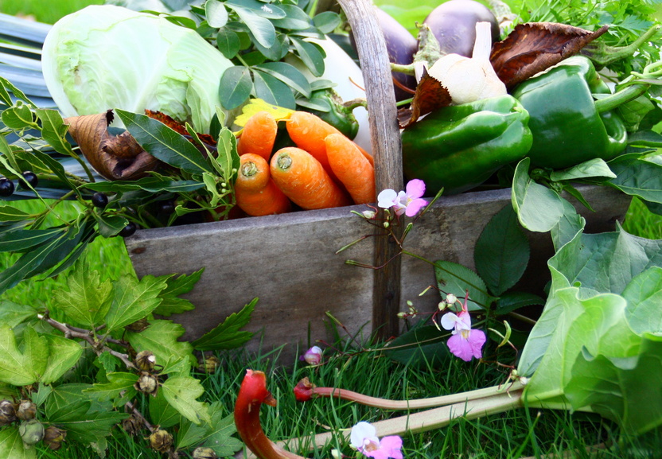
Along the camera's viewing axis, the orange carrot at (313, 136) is 583mm out.
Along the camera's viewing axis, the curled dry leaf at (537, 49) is 603mm out.
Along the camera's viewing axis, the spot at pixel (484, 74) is 584mm out.
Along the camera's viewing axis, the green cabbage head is 604mm out.
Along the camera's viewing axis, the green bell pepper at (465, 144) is 554mm out.
